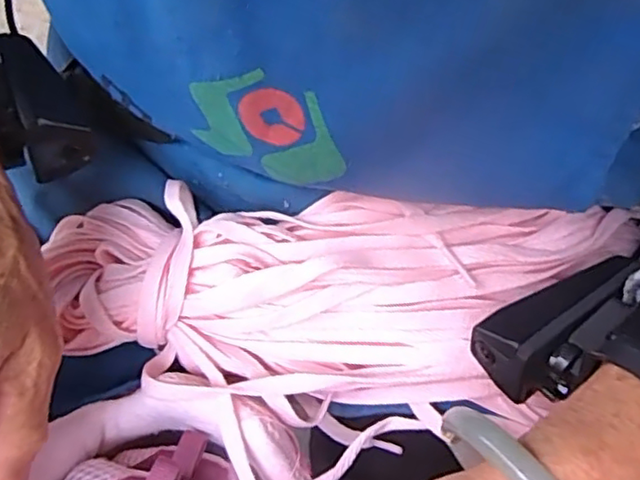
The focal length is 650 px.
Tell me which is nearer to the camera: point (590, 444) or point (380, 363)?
point (590, 444)

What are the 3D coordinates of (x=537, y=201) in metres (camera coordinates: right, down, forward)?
(0.085, -0.015, 0.253)

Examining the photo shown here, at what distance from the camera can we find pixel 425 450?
0.896 feet

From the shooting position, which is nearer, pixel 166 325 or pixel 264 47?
pixel 264 47

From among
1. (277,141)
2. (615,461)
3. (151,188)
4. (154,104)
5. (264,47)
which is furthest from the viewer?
(151,188)

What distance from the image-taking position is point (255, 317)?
0.28 metres

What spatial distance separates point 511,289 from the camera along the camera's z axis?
10.78 inches

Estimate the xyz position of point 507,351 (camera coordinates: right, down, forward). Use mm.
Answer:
(68, 41, 237)

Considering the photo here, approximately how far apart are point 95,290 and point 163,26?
0.12 m

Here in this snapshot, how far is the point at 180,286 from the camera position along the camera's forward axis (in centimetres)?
27.7

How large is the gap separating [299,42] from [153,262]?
0.407 feet

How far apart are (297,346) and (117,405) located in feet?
0.27

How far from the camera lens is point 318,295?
0.895 feet

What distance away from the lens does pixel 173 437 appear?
0.30m

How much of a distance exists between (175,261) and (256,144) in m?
0.07

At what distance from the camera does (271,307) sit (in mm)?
272

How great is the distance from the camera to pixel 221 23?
8.39 inches

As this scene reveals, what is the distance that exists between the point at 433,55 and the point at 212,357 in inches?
6.10

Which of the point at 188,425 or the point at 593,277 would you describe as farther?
the point at 188,425

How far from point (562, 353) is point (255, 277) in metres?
0.12

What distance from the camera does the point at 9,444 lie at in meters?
0.22

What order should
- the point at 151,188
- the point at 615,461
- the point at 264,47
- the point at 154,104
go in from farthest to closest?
1. the point at 151,188
2. the point at 154,104
3. the point at 264,47
4. the point at 615,461

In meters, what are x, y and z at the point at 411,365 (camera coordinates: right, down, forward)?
(0.039, 0.053, 0.277)
